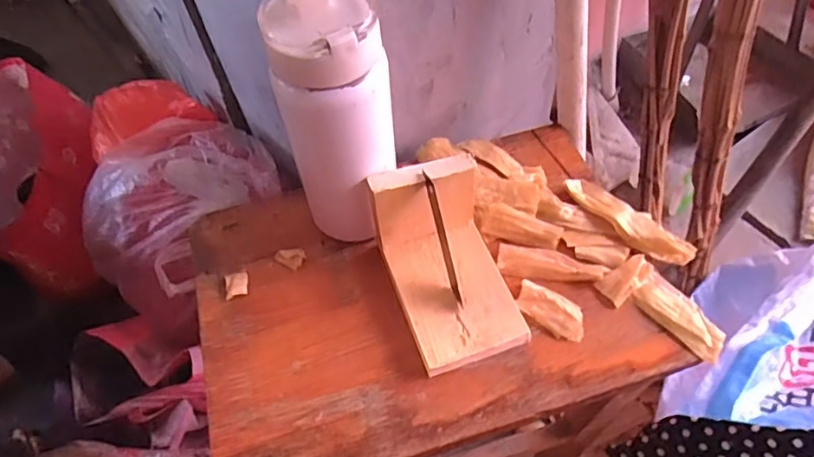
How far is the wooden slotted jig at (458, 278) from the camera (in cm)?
38.9
